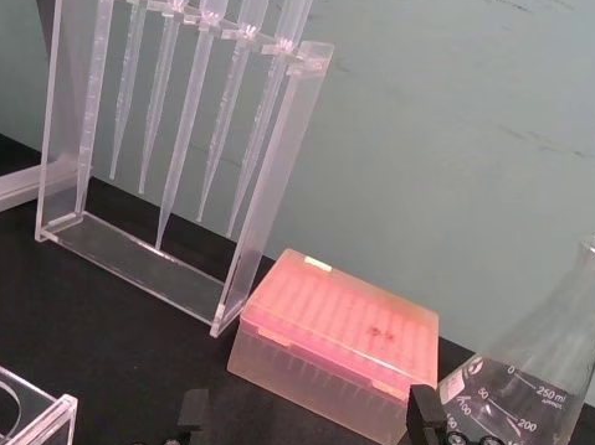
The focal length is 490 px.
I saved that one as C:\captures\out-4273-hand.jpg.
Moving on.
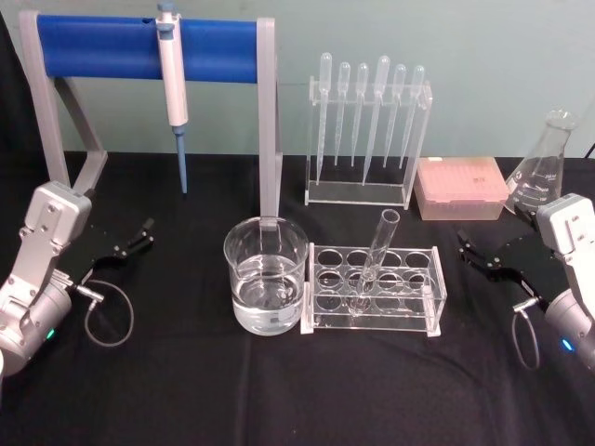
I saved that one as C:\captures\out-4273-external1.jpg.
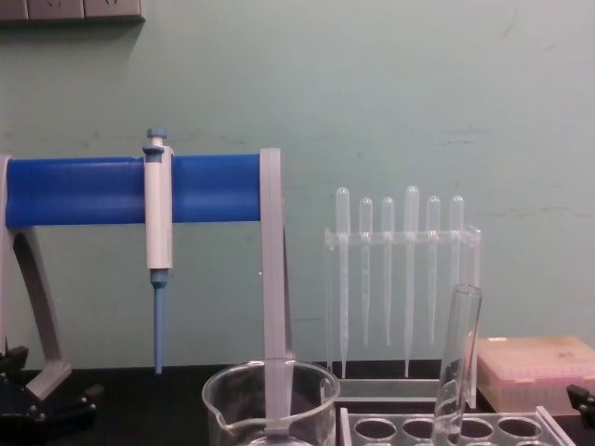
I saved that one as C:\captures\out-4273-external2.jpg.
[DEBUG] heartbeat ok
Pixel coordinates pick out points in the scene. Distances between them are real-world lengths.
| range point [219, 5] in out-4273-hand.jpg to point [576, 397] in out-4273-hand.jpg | 29 cm |
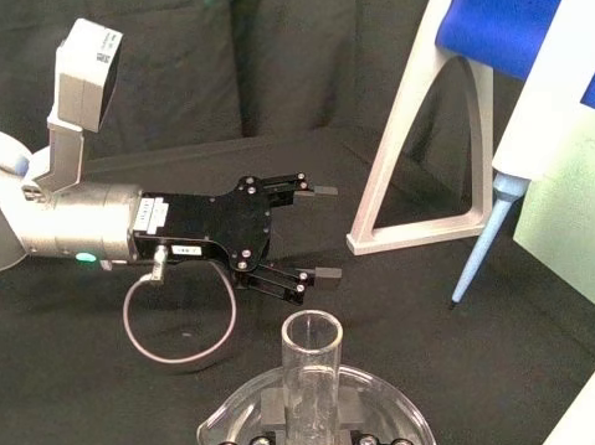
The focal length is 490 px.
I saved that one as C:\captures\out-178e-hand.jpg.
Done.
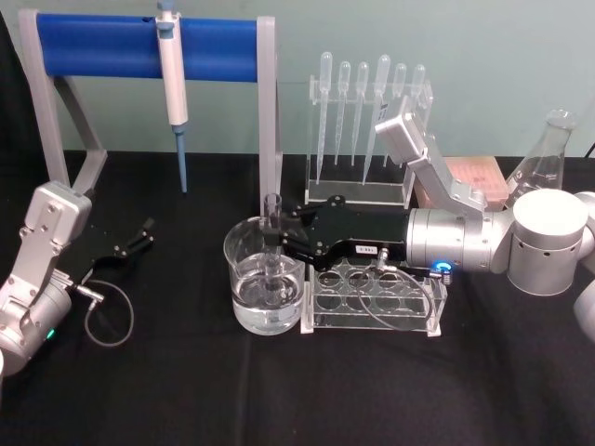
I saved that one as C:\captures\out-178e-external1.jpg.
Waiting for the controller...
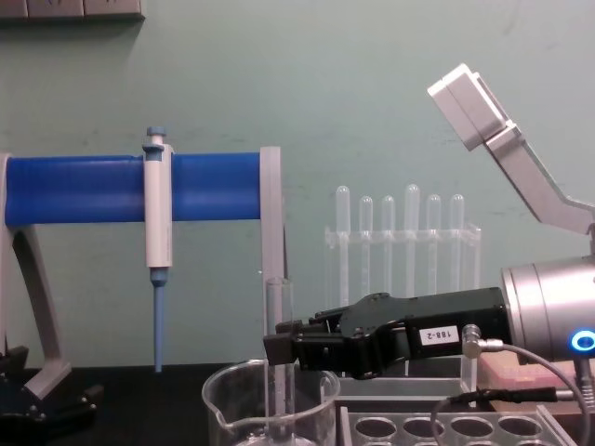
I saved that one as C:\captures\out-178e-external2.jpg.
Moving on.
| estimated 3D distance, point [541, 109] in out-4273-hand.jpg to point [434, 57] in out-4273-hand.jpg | 14 cm |
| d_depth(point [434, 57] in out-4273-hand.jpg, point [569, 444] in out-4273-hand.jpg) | 27 cm |
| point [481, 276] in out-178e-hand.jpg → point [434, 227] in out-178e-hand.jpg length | 8 cm |
